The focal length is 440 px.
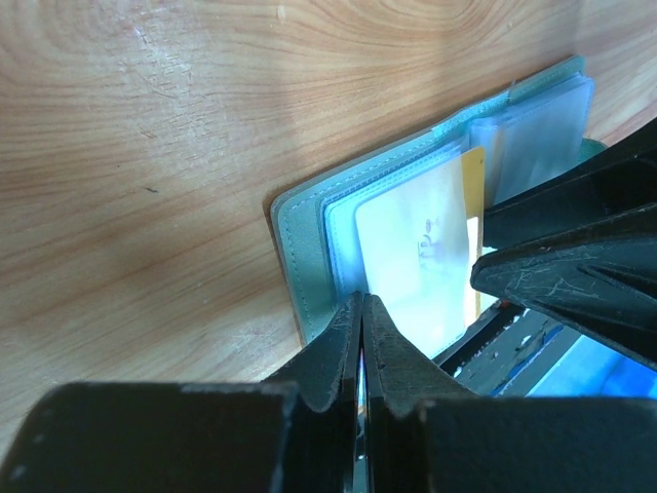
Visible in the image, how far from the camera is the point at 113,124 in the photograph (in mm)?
88

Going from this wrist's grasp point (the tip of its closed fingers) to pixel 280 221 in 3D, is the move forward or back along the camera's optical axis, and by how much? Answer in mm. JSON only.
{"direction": "back", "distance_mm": 28}

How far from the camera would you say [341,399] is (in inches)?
2.69

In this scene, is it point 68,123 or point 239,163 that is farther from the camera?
point 239,163

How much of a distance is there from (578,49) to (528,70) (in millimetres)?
39

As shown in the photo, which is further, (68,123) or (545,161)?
(545,161)

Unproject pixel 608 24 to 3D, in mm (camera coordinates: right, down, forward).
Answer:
(126, -101, 190)

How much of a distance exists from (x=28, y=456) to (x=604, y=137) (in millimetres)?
286

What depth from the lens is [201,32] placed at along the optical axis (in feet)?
0.297

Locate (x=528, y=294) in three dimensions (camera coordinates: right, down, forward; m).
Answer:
(0.070, 0.017, 0.150)

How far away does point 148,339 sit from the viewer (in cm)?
11.3

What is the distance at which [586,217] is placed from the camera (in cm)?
15.9

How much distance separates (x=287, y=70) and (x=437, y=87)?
2.21 inches

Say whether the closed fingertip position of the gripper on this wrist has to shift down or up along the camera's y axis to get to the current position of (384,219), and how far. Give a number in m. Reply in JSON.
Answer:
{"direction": "up", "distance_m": 0.027}

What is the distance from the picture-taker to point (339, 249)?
13.3 centimetres

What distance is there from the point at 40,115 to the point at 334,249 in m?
0.076

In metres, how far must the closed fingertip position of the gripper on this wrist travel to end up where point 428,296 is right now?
0.032

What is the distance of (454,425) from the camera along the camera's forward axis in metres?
0.032

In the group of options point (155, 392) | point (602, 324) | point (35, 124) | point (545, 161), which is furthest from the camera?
point (545, 161)

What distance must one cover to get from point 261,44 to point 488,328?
0.220 metres

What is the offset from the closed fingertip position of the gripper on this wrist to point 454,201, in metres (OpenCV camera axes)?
(0.033, -0.034, 0.003)

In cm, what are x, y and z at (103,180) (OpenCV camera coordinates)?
(-4.4, -1.3, 9.1)

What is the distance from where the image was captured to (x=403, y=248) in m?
0.147

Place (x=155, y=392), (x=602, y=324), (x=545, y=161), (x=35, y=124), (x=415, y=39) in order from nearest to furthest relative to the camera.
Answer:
(x=155, y=392) < (x=35, y=124) < (x=415, y=39) < (x=602, y=324) < (x=545, y=161)

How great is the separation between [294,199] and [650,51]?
24.0cm

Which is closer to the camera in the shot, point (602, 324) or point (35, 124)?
point (35, 124)

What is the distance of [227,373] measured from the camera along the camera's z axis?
5.33 inches
